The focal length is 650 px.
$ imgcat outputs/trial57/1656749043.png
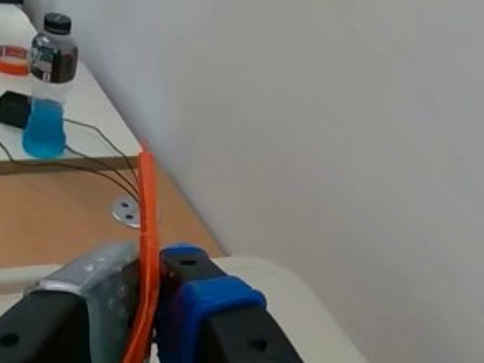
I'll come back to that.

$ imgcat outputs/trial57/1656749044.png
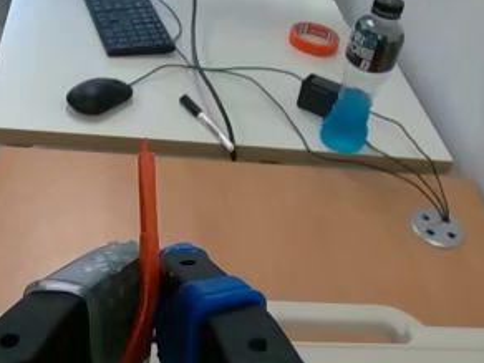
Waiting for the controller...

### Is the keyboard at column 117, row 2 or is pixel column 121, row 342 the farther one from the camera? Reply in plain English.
I think the keyboard at column 117, row 2.

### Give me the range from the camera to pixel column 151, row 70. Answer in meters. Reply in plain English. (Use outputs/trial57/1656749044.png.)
Estimated at 1.03 metres.

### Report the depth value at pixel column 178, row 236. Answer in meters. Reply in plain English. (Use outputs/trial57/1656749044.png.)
I'd say 0.78 metres.

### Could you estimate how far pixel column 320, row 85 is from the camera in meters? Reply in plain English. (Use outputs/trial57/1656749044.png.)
1.00 metres or so.

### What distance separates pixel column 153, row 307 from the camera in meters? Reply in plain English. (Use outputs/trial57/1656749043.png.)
I'd say 0.12 metres.

